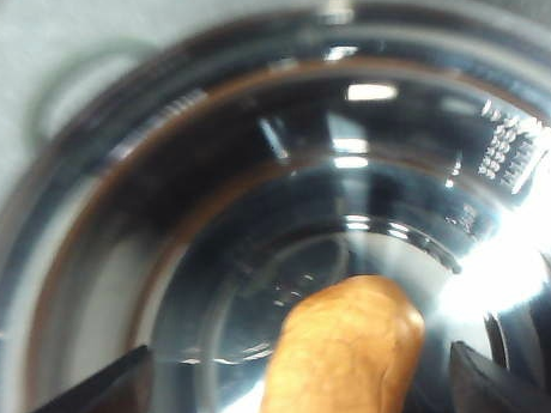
Operator: Is the surface at (412, 365) nearer the camera than the surface at (398, 143), or is it the reverse?
Robot: the surface at (412, 365)
Operator: What distance separates the surface at (194, 396) from the camera, in m?
Robot: approximately 0.242m
Operator: Give me the depth of the surface at (324, 37). (in m)
Robot: approximately 0.192m
Operator: How far is the surface at (412, 365) to the surface at (117, 97), in m?
Robot: approximately 0.134m
Operator: What depth does the camera see the surface at (117, 97) at, in m?
Robot: approximately 0.181m
Operator: Is the distance from the camera to the surface at (73, 402) smaller than the distance from the camera to the surface at (191, 394)?
Robot: yep
Operator: dist the surface at (191, 394) to the surface at (73, 402), in m?
Robot: approximately 0.155m
